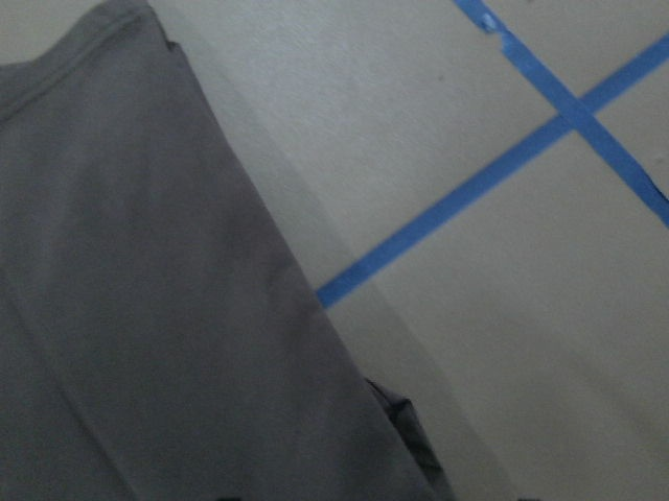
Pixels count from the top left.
[INFO] the point at <180, 249> observed depth: 22.8 centimetres
[INFO] estimated depth of the point at <627, 181>: 20.3 centimetres
[INFO] depth of the point at <82, 401>: 22.0 centimetres
[INFO] the point at <161, 271> camera depth: 22.7 centimetres
[INFO] the point at <38, 295> vs the point at <550, 438> nearer camera: The point at <550, 438>
